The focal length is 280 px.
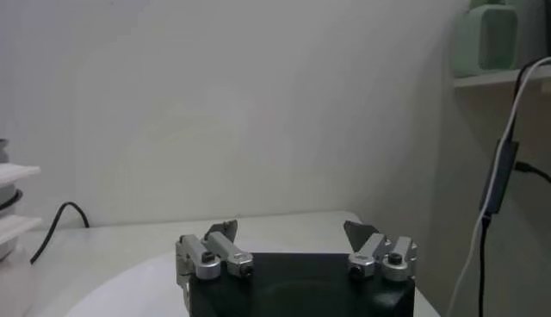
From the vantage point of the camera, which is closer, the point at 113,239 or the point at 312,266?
the point at 312,266

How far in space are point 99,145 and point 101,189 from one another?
0.326ft

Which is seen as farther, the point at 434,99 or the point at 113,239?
the point at 434,99

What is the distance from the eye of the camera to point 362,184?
0.662m

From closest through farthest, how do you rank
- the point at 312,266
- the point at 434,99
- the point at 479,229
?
1. the point at 312,266
2. the point at 479,229
3. the point at 434,99

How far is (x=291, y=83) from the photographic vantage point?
60.5 cm

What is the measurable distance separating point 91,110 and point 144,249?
31.2cm

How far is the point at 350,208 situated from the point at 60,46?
707 mm

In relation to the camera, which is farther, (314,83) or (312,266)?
(314,83)

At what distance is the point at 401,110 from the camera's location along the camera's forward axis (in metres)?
0.636

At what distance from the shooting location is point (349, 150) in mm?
643

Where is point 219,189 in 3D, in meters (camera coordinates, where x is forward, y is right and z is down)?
(0.635, -0.134, 0.066)

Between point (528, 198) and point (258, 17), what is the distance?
2.483ft

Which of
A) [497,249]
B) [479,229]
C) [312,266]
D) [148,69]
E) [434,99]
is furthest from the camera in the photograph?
[497,249]

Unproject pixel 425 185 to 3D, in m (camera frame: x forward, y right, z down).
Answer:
(0.673, 0.353, 0.062)

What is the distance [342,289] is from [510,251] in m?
0.806

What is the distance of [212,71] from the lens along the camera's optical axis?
1.922 ft

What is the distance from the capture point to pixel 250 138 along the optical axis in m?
0.619

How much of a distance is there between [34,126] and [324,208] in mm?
655

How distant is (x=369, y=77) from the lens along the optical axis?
2.024ft

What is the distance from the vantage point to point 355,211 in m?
0.672

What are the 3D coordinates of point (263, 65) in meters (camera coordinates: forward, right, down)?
(0.593, -0.033, -0.199)

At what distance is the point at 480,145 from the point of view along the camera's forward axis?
66.4 centimetres
